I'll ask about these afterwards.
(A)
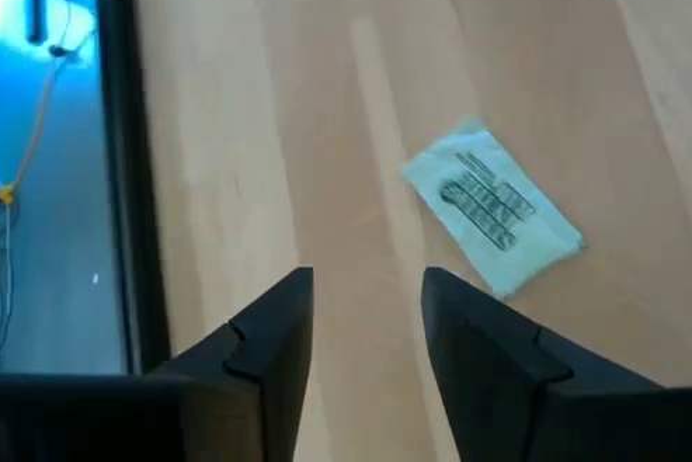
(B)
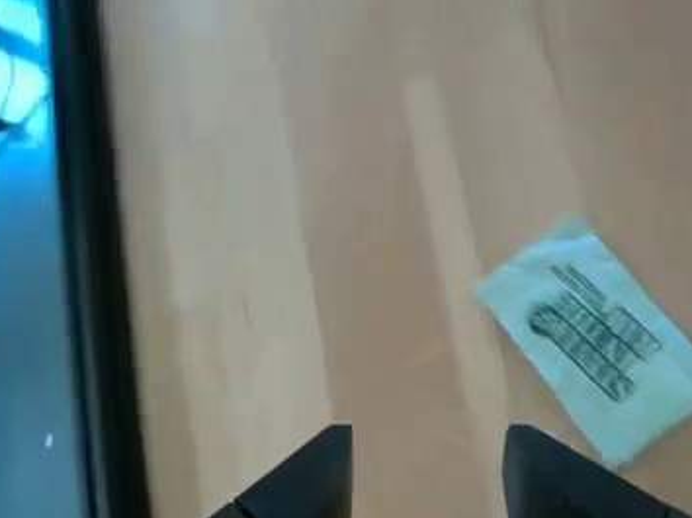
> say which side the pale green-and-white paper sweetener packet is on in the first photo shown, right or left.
Right.
